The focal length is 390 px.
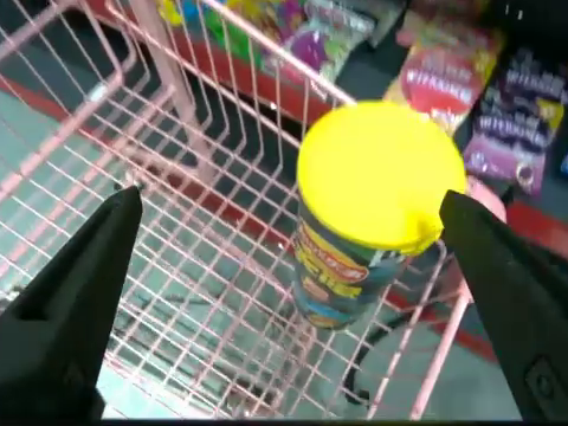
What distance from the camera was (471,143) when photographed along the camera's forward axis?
0.540 meters

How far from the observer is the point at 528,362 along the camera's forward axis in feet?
0.295

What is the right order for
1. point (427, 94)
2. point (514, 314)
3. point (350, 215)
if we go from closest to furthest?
1. point (514, 314)
2. point (350, 215)
3. point (427, 94)

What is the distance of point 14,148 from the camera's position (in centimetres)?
98.7

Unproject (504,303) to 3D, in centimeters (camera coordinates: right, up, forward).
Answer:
(5.6, -2.3, 9.9)

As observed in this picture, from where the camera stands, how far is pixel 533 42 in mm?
622

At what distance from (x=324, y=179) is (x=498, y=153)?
1.546 ft

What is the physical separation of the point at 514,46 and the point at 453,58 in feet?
0.424

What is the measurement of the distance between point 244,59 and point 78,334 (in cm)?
53.7

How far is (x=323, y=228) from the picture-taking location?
161 mm

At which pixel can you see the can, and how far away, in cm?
[381,175], 15.8 cm

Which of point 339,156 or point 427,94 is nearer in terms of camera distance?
point 339,156

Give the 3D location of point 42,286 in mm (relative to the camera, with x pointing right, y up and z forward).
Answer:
(-55, -17, 84)

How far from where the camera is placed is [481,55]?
1.902 feet

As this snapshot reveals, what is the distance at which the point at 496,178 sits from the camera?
1.721 ft

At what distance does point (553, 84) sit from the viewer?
1.902 ft

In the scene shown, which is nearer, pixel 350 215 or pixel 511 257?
pixel 511 257

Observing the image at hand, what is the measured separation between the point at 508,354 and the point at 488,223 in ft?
0.117
